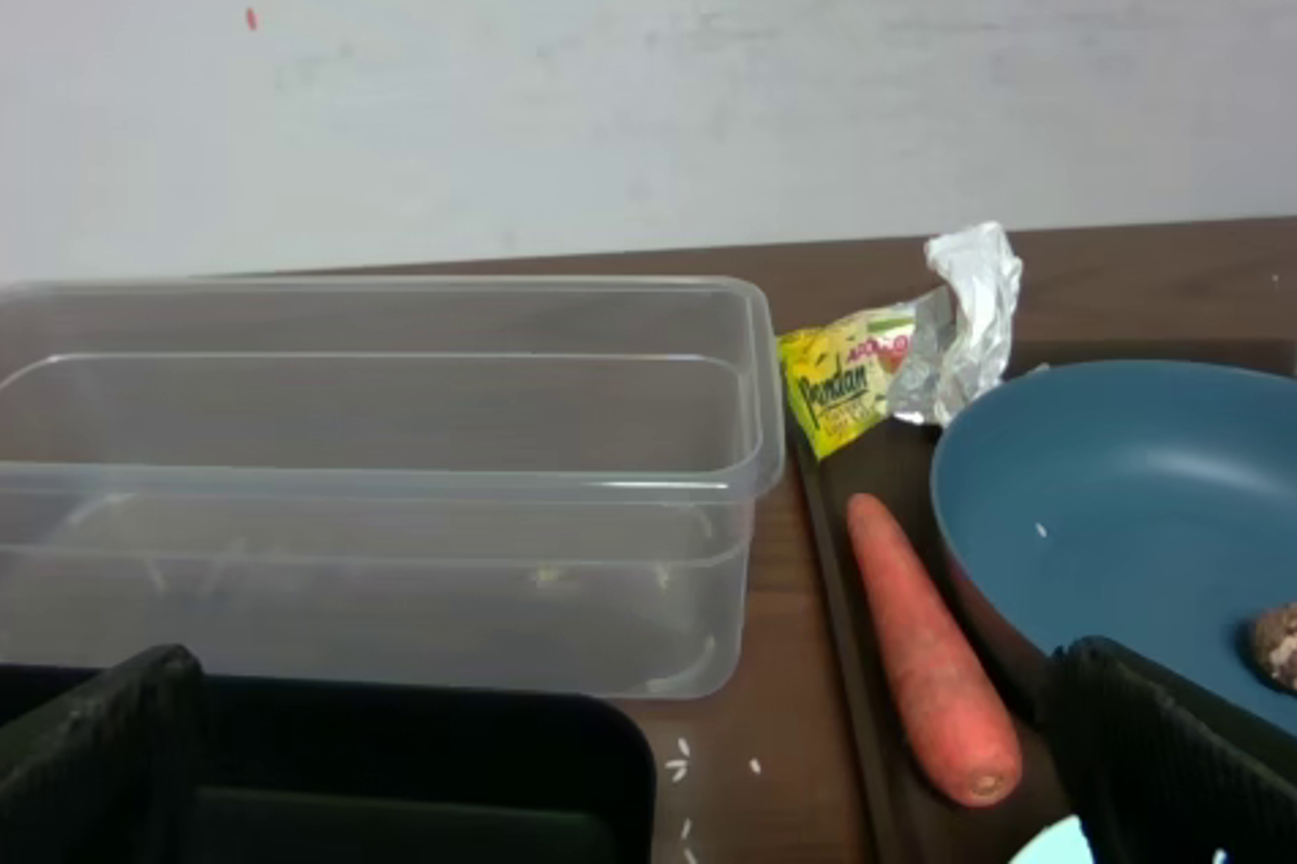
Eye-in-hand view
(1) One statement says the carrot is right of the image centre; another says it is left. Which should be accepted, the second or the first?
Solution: the first
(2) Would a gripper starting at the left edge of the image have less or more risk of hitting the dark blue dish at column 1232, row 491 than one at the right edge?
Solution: less
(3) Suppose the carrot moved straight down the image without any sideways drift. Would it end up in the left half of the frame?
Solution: no
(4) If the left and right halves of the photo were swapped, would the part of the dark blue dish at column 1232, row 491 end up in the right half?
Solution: no
